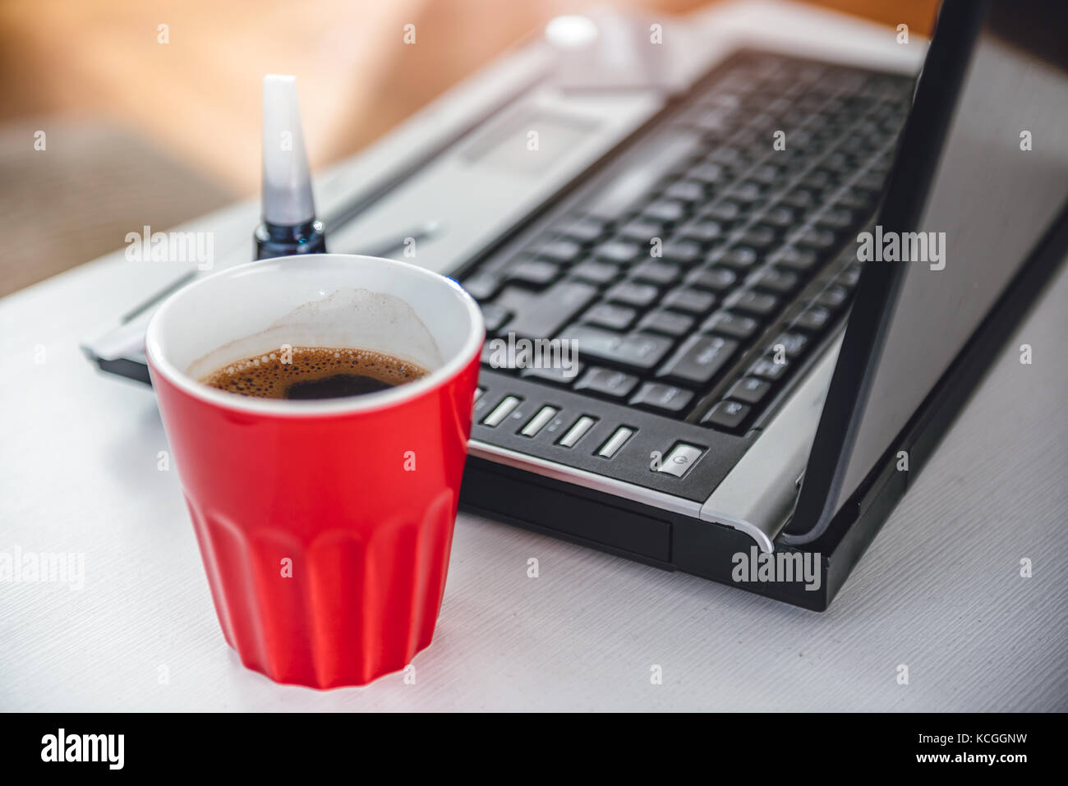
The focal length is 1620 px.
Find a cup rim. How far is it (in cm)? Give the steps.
Pixel: (312, 405)
Edges: (145, 356), (481, 341)
Span in pixels = sqrt((481 - 145)**2 + (356 - 341)**2) = 336 px
True span ~ 7.7 cm
Depth = focal length * true span / span in pixels = 1620 * 7.7 / 336 = 37.1 cm
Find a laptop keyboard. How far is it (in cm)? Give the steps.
Pixel: (707, 244)
Edges: (540, 381), (906, 77)
Span in pixels = sqrt((906 - 540)**2 + (381 - 77)**2) = 476 px
True span ~ 16.9 cm
Depth = focal length * true span / span in pixels = 1620 * 16.9 / 476 = 57.5 cm
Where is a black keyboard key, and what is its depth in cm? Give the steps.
Pixel: (619, 347)
Edges: (561, 337), (666, 354)
Span in pixels = sqrt((666 - 561)**2 + (354 - 337)**2) = 106 px
True span ~ 3.4 cm
Depth = focal length * true span / span in pixels = 1620 * 3.4 / 106 = 52.0 cm
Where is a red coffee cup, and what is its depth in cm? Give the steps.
Pixel: (321, 466)
Edges: (312, 255), (331, 687)
Span in pixels = sqrt((331 - 312)**2 + (687 - 255)**2) = 432 px
True span ~ 10.6 cm
Depth = focal length * true span / span in pixels = 1620 * 10.6 / 432 = 39.8 cm
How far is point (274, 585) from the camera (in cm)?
39.4
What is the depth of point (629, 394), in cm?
48.6
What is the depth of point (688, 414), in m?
0.478
